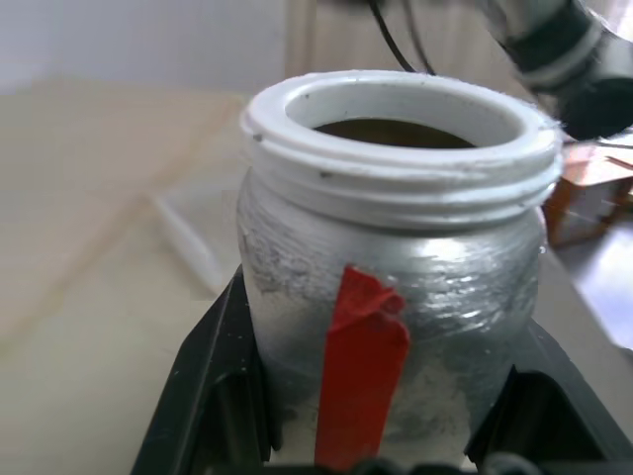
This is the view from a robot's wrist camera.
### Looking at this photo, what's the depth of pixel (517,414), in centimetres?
6.3 cm or so.

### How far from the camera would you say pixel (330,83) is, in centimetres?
6.4 cm.

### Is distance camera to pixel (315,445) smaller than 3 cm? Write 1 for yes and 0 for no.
0

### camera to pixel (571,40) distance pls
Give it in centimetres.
Maybe 26.8 cm.

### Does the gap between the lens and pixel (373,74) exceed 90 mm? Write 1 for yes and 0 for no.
0

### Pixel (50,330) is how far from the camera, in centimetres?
25.1 cm.

